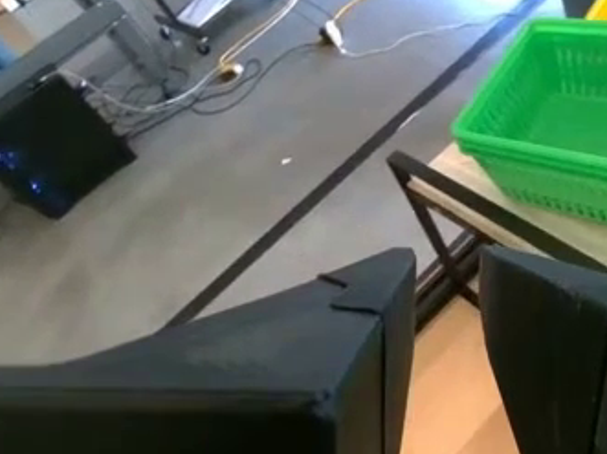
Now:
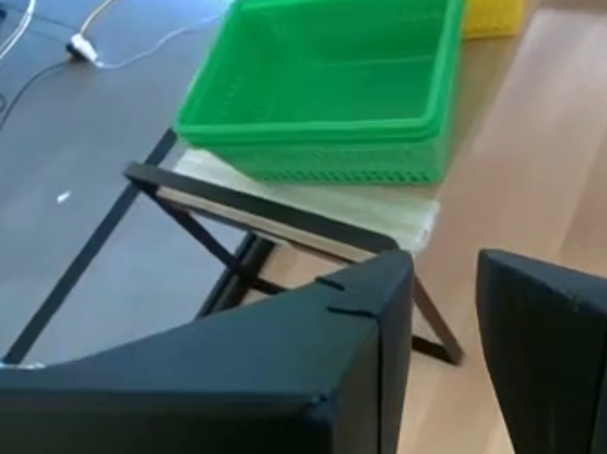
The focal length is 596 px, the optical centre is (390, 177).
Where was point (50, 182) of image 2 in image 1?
[278, 144]
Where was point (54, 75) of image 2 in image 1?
[303, 53]
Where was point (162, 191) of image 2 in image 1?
[413, 182]
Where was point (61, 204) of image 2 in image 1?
[283, 166]
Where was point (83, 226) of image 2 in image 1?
[297, 191]
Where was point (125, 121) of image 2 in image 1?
[354, 107]
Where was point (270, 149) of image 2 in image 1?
[536, 170]
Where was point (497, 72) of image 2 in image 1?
out of view
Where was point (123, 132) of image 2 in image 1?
[350, 116]
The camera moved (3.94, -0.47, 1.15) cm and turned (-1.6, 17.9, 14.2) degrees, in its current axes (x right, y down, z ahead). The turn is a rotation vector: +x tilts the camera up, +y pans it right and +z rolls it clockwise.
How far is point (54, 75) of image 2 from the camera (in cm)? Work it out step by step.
Match in image 1: (303, 53)
Lens distortion: small
Corrected for the turn = (303, 53) rotated by (1.6, -17.9, -14.2) degrees = (62, 74)
Disparity in x = 62 - 54 = 8 px, too small to triangulate
Depth ~ 205.9 cm
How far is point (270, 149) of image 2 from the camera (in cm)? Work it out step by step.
Match in image 1: (536, 170)
Lens distortion: small
Corrected for the turn = (536, 170) rotated by (1.6, -17.9, -14.2) degrees = (341, 142)
Disparity in x = 341 - 270 = 71 px
Pixels from centre = 341 - 390 = -49 px
Depth = (focal length * move right - pixels from centre * move ahead) / disparity = (596 * 3.94 - (-49) * 1.15) / 71 = (2348.24 - (-56.35)) / 71 = 2404.59 / 71 = 33.9 cm
